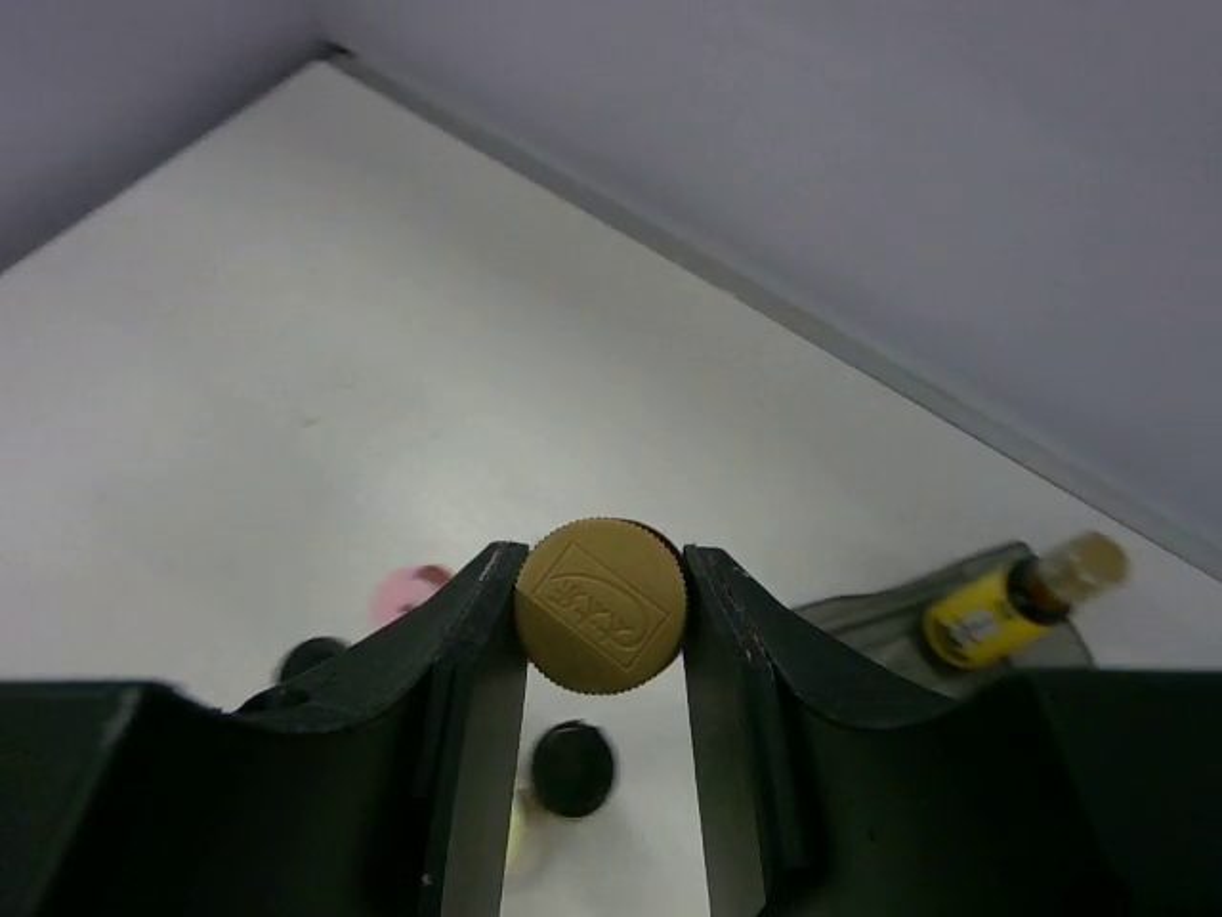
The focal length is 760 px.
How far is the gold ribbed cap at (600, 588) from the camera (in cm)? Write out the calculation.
Real span ~ 2.7 cm
Endpoints: (600, 518), (600, 694)
Span in pixels = 694 - 518 = 176 px
Distance from the camera = focal length * real span / span in pixels = 760 * 2.7 / 176 = 11.7 cm
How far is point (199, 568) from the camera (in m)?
0.475
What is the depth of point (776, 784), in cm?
6.7
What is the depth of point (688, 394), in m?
0.553
